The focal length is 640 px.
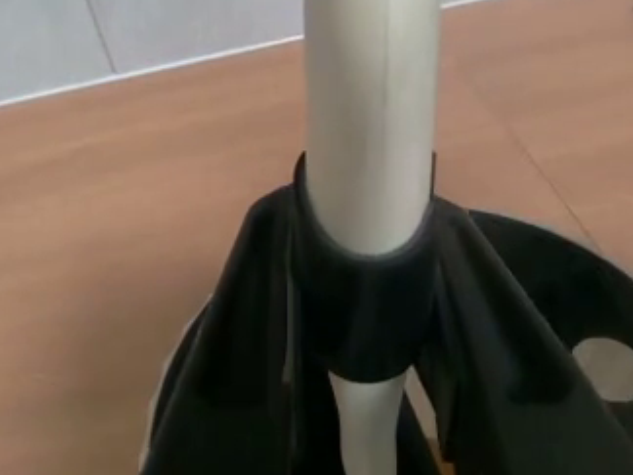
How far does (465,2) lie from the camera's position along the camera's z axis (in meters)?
0.70

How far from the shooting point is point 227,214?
485 mm

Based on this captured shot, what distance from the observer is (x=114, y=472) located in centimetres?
35.1

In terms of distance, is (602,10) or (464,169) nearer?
(464,169)

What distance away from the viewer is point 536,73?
60.7 centimetres

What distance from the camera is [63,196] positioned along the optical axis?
1.665 ft

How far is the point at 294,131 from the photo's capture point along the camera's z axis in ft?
1.80

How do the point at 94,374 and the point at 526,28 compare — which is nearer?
the point at 94,374

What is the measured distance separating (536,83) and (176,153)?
1.118 feet

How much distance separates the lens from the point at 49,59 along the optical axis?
61.8 cm

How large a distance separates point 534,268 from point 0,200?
0.46m

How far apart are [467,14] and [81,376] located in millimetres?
542

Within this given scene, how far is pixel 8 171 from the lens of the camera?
0.53m

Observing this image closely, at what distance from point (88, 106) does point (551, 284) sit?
51.4cm

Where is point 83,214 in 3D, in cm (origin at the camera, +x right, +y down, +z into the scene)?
(-18.2, -1.9, 49.3)

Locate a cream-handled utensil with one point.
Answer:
(370, 61)

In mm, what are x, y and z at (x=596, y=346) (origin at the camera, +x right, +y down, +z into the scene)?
(75, 29, 167)
